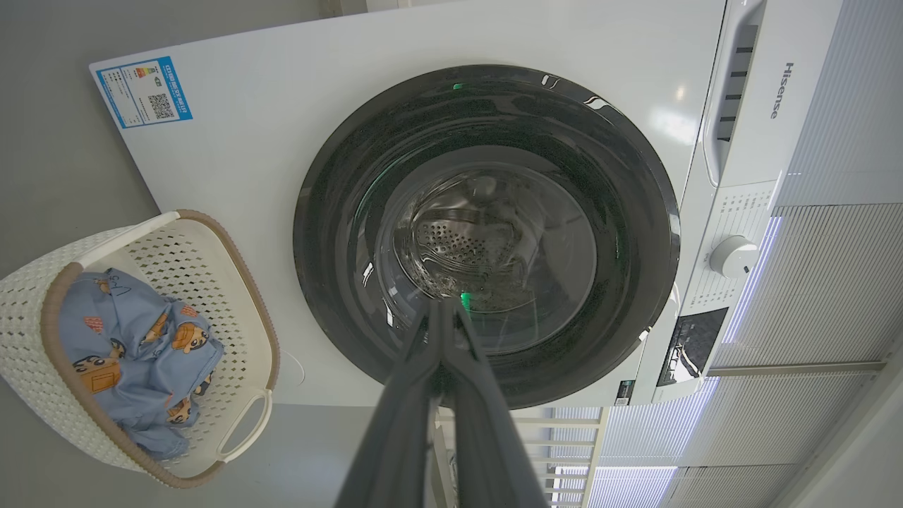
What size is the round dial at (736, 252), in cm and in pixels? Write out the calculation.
Physical size: about 5.1 cm
Edges: (722, 274), (746, 238)
Apparent size = sqrt((746 - 722)^2 + (274 - 238)^2) = 43 px
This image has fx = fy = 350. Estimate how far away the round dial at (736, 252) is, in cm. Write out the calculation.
Distance = focal length * physical size / apparent size = 350 * 5.1 / 43 = 41.5 cm
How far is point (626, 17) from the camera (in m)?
0.289
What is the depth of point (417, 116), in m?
0.324
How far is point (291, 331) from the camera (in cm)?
52.4
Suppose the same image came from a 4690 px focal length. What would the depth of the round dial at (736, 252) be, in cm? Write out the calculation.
Distance = focal length * physical size / apparent size = 4690 * 5.1 / 43 = 556.3 cm
